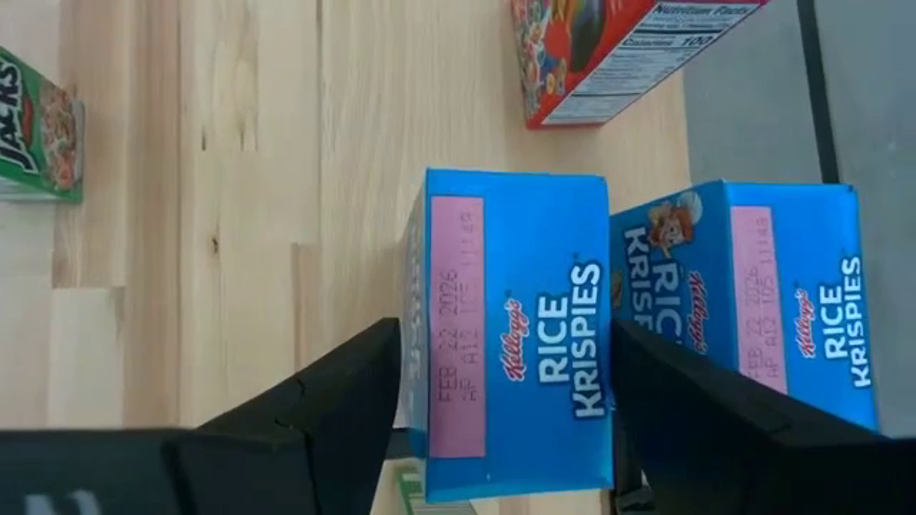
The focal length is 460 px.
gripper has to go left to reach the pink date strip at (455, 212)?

yes

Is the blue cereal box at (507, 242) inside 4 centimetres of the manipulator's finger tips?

yes

